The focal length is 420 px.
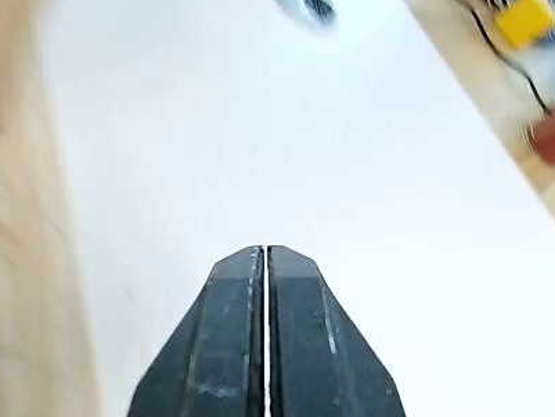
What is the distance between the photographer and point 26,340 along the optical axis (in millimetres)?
124

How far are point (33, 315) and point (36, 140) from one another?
6.7cm

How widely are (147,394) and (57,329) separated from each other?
0.09 metres

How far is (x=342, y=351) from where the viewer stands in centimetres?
6.3

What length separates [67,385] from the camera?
12.3 centimetres

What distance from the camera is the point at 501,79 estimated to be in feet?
1.66

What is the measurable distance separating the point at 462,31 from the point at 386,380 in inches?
21.37

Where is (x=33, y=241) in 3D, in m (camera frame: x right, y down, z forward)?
(-0.083, 0.011, 0.139)

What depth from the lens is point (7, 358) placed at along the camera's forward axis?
0.12 m

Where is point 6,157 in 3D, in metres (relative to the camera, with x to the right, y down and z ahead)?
(-0.096, -0.018, 0.148)

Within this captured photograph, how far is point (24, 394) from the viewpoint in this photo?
0.381ft

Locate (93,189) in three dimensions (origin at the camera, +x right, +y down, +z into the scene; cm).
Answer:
(-7.1, -0.7, 16.1)

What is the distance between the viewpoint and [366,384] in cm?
5.9

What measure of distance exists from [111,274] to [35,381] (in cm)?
4.2

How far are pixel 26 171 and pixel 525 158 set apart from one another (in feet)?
1.47

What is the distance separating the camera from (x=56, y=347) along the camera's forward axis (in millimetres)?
126

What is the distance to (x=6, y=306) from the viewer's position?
0.12 metres
